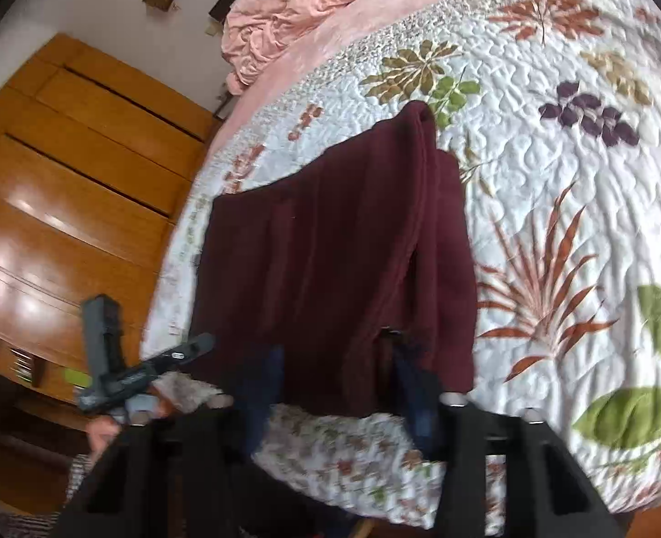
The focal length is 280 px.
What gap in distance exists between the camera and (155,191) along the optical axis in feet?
5.46

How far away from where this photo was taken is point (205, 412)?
73 mm

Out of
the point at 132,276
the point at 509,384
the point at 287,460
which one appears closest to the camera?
the point at 509,384

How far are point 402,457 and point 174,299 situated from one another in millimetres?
568

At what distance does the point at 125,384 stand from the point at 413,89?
0.40m

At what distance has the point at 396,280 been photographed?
0.14 meters

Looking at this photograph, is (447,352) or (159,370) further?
(159,370)

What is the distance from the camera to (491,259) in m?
0.14

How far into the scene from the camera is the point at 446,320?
0.13 metres

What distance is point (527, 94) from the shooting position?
15.3cm

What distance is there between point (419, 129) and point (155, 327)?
72.1cm

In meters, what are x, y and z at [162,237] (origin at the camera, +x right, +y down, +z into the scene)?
(-1.162, -0.226, 1.675)

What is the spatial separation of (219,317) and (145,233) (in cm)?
178.3

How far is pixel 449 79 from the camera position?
8.62 inches

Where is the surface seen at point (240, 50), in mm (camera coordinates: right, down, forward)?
(-435, -1047, 982)

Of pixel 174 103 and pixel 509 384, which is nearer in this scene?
pixel 509 384

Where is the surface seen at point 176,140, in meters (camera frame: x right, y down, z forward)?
(-1.230, -1.027, 1.820)

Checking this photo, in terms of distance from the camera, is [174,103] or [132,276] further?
[174,103]

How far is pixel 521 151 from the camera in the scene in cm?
14.8

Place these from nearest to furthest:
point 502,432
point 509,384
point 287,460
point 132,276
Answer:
point 502,432, point 509,384, point 287,460, point 132,276

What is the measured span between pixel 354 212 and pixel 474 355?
11.2 centimetres

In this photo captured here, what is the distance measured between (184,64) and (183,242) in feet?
6.61

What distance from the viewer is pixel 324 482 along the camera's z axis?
0.511ft
